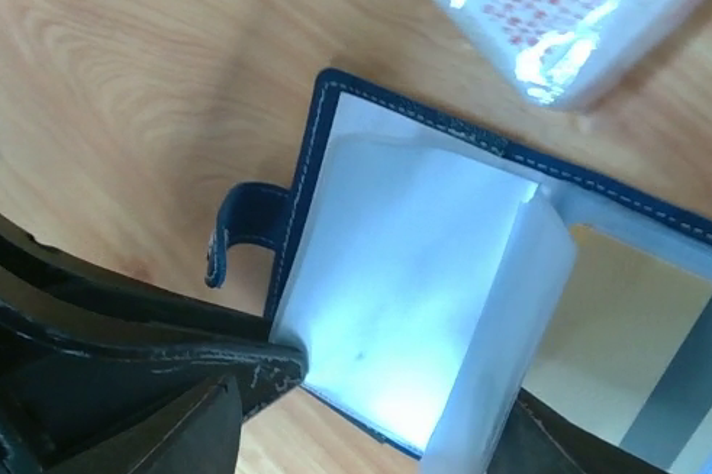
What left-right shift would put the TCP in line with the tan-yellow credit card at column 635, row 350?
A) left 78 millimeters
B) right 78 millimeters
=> B
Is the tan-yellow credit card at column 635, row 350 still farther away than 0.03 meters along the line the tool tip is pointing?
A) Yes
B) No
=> B
